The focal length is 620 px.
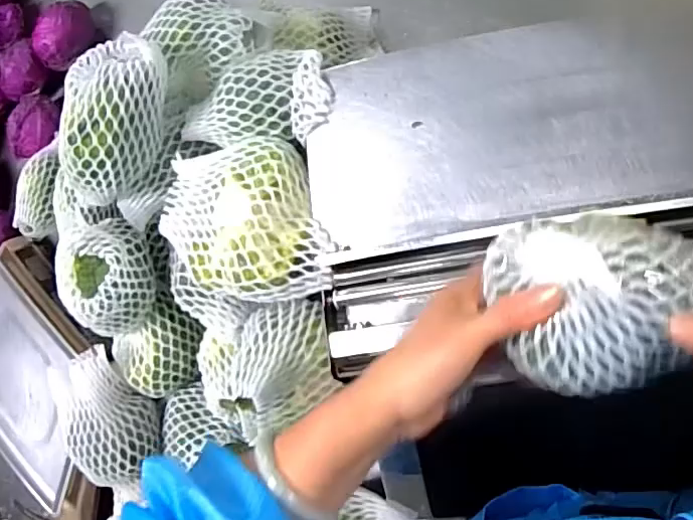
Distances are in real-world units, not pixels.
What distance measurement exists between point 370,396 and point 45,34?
796 millimetres

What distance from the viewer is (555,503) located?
464 millimetres

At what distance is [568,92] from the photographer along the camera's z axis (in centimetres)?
47.7

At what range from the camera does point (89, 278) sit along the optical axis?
62.5cm

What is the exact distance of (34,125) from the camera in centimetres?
85.5

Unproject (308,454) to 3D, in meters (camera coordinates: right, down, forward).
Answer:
(-0.026, 0.111, 0.348)

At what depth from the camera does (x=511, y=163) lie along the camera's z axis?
0.489 meters

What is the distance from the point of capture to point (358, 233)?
53.4 cm

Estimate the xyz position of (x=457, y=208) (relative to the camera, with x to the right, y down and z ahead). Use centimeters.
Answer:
(9.1, -4.2, 50.4)

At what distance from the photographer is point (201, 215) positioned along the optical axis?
1.886ft

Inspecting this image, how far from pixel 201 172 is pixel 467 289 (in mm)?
327

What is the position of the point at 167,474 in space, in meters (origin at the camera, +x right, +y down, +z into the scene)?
(-0.117, 0.125, 0.355)

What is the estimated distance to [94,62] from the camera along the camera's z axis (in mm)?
566

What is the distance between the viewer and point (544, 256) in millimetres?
310
